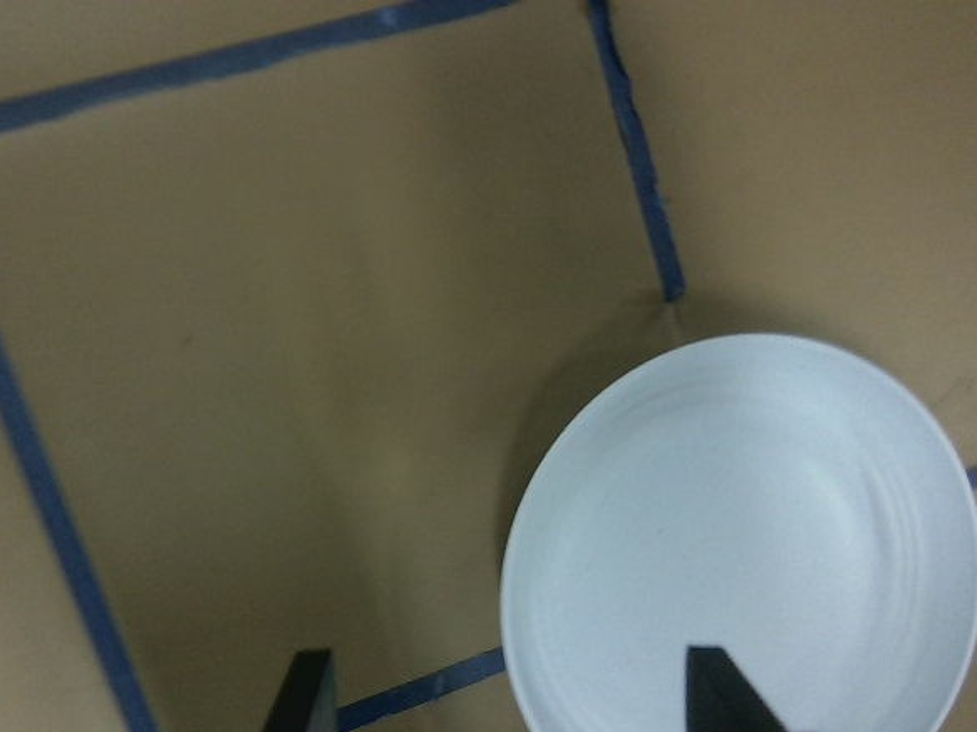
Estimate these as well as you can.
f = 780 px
Is the plate @ (754, 494) still farther away than 40 cm along the line the tool tip is pointing?
Options: No | Yes
Answer: No
Report the horizontal and vertical correction that brings the gripper in line with the plate @ (754, 494).
Options: right 11 cm, up 0 cm | left 11 cm, up 0 cm
Answer: right 11 cm, up 0 cm
